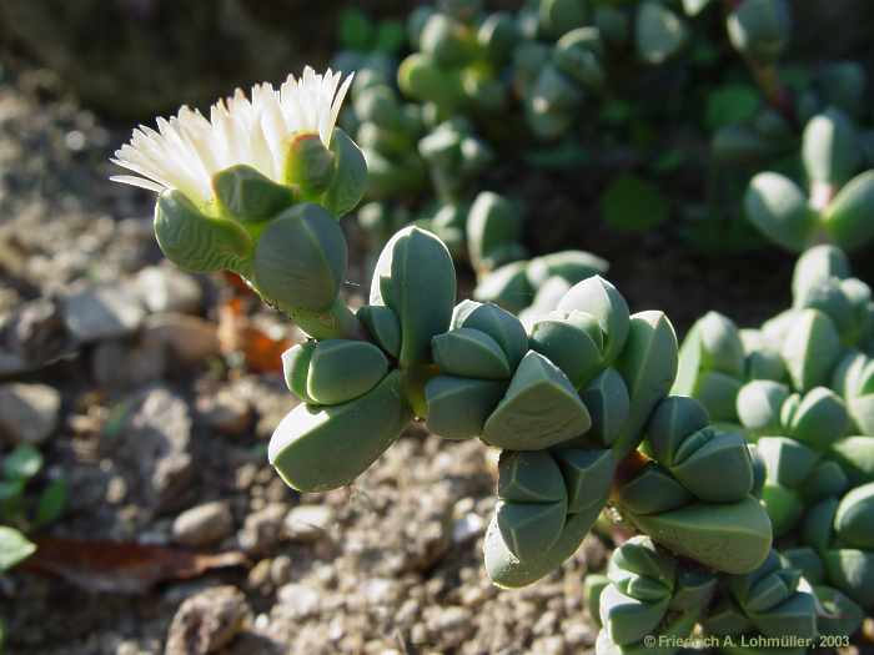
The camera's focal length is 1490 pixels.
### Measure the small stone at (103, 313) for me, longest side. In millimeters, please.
About 16 mm.

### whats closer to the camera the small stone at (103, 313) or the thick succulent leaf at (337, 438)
The thick succulent leaf.

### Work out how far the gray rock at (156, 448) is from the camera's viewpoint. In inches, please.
About 10.7 in.

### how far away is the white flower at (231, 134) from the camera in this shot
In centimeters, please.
About 17.9 cm.

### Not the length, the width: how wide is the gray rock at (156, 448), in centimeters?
About 1.5 cm.

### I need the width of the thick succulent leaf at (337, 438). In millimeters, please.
About 9 mm.

